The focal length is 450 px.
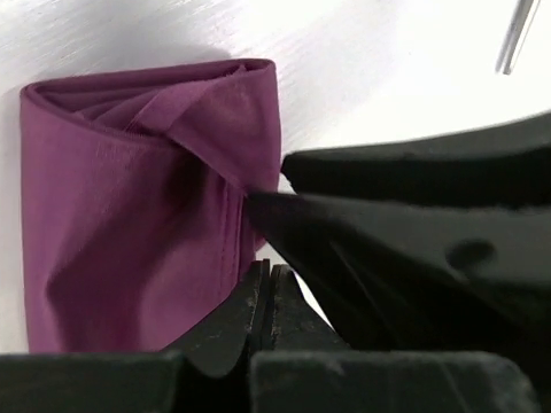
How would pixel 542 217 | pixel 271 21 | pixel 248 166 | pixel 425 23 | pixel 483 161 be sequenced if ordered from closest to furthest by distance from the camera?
pixel 542 217 < pixel 483 161 < pixel 248 166 < pixel 271 21 < pixel 425 23

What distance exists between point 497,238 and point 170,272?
10.8cm

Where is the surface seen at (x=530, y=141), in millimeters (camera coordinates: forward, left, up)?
(98, -57, 14)

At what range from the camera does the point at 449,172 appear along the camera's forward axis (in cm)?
11.4

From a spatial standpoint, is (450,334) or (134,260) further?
(134,260)

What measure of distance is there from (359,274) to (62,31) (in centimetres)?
10.5

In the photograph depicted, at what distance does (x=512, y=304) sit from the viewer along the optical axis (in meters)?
0.067

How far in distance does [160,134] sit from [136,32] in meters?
0.037

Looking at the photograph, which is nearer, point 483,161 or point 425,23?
point 483,161

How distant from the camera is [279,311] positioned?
0.099 meters

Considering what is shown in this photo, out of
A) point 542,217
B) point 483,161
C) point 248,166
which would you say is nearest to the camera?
point 542,217

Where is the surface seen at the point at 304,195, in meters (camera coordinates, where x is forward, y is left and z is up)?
(0.122, -0.008, 0.003)

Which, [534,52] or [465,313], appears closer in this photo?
[465,313]

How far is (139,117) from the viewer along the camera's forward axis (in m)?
0.124

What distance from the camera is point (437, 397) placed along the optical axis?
0.032 m

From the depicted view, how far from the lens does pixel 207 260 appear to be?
0.154m

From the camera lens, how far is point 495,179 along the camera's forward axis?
0.349ft

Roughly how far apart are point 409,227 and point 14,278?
4.81 inches

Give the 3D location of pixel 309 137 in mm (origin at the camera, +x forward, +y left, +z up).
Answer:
(192, -15, 29)

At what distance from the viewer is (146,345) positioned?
6.22 inches

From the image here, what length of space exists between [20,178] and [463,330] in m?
0.126

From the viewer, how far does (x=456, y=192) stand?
0.116m
